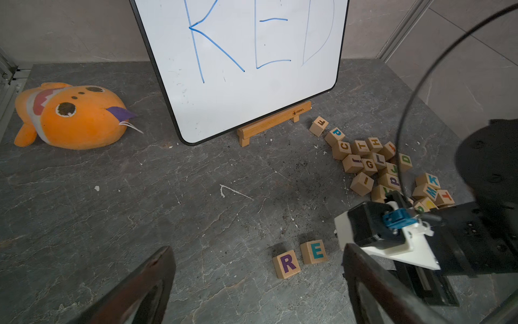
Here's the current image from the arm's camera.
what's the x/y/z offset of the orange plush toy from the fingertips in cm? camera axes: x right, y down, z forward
(-26.7, -10.2, 17.3)
